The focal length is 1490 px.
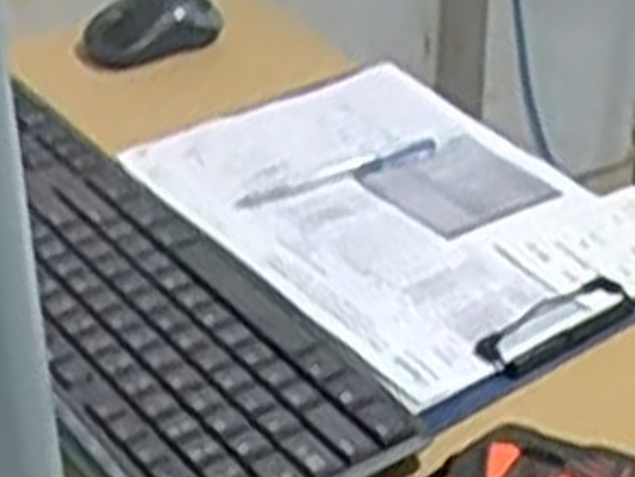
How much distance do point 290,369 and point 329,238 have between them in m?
0.130

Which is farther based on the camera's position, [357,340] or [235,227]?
[235,227]

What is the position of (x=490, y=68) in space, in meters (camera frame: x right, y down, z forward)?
(0.266, -0.261, 2.274)

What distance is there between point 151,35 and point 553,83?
1381 mm

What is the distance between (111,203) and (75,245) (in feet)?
0.159

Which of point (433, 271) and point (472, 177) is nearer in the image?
point (433, 271)

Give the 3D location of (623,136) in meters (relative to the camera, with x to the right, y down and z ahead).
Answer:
(0.516, -0.173, 2.487)

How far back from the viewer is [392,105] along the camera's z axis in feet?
3.043

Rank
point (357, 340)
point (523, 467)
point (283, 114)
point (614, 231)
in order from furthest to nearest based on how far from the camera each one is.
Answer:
point (283, 114) > point (614, 231) > point (357, 340) > point (523, 467)

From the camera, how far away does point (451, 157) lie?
895 millimetres

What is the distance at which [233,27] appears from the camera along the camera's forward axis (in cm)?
102.1

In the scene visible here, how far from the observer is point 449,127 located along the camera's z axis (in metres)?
0.912

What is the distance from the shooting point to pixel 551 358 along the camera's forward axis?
2.451 feet

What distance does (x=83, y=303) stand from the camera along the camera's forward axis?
75.0 centimetres

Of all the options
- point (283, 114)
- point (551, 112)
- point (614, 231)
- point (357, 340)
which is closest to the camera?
point (357, 340)

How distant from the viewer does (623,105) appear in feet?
8.086

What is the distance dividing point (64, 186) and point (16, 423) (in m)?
0.373

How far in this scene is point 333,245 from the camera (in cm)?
81.0

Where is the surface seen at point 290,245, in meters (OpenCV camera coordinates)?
(-0.015, 0.004, 0.811)

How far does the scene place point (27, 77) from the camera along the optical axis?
0.998 m

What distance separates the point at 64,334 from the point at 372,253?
6.90 inches

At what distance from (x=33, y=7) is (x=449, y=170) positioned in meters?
1.164

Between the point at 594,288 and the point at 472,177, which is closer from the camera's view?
the point at 594,288
